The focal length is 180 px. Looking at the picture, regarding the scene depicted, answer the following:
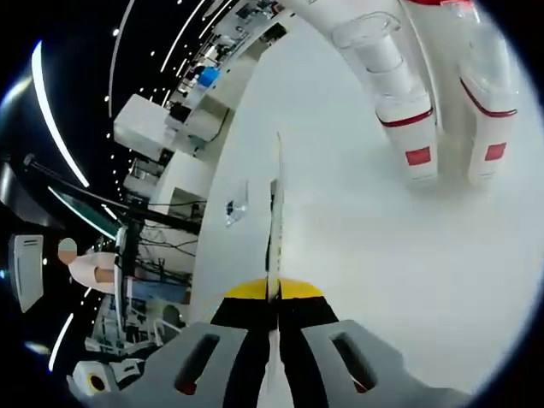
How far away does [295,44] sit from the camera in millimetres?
406

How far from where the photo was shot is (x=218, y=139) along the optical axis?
3.15 meters

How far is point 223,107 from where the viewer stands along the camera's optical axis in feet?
10.74

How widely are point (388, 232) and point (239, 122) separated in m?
0.45

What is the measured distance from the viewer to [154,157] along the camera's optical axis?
12.770 ft

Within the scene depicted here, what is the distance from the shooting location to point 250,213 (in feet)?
0.87

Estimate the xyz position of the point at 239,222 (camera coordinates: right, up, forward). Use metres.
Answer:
(-0.050, -0.029, 0.279)

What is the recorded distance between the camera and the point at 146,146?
3.48 metres

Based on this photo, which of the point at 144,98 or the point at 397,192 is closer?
the point at 397,192

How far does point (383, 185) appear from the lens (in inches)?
5.24

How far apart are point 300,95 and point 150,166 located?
218.30 inches

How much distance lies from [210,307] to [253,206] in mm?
196

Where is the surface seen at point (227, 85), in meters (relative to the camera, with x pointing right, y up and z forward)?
(-0.660, 1.747, 2.214)

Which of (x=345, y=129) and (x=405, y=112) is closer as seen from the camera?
(x=405, y=112)

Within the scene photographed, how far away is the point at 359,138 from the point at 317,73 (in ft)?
0.63

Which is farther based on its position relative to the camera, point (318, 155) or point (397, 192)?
point (318, 155)

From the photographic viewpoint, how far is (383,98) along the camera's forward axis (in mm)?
57

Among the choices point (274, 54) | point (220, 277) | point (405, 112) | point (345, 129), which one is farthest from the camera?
point (274, 54)

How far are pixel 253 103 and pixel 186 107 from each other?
10.714ft

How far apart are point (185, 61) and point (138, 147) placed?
2896mm

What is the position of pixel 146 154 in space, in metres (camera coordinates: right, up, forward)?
(-3.282, 1.273, 3.774)

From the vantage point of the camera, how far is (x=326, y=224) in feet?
0.55

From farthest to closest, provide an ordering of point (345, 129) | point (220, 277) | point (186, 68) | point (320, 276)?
point (186, 68), point (220, 277), point (345, 129), point (320, 276)
